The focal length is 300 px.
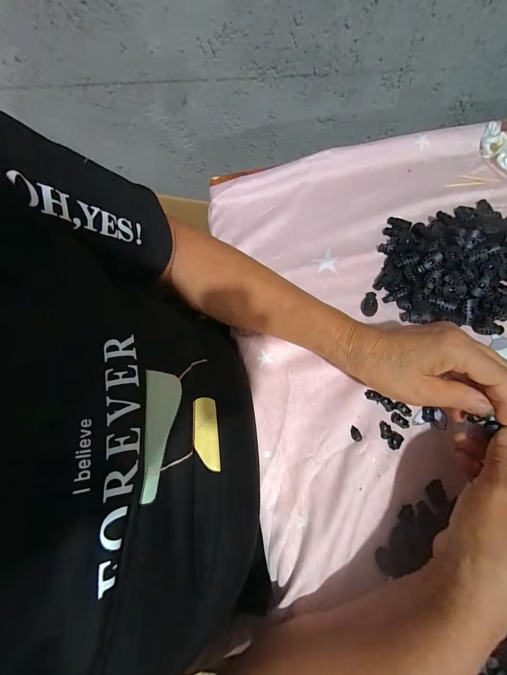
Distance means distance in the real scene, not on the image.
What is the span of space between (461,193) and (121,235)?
442 millimetres

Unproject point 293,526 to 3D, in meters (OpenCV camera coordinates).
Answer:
(0.036, 0.166, 0.262)

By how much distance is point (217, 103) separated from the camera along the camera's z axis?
664 mm

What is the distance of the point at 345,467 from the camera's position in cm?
27.7

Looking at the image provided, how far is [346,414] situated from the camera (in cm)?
29.7

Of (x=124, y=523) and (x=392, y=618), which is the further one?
(x=392, y=618)

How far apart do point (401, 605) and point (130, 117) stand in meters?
0.925

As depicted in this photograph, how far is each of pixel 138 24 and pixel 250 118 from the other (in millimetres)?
257

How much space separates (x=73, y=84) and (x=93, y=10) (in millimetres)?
144

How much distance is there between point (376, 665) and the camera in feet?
0.598

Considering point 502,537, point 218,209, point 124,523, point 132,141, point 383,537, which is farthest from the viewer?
point 132,141

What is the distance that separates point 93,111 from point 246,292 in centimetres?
69.0

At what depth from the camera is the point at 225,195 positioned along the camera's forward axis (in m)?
0.417

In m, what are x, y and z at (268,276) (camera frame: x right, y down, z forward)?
(0.017, -0.063, 0.303)

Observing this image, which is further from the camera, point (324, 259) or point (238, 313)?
point (324, 259)

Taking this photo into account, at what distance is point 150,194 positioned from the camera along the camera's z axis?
0.979ft

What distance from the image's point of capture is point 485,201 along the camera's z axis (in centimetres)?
38.9

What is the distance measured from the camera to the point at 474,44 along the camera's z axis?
56.8 centimetres

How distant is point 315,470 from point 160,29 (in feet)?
2.541

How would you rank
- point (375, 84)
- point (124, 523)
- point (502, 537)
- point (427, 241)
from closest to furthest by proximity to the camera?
point (124, 523) → point (502, 537) → point (427, 241) → point (375, 84)

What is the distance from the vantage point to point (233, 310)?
0.996 ft

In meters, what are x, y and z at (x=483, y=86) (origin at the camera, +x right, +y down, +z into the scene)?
(0.514, -0.561, 0.636)

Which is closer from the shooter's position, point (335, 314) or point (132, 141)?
point (335, 314)
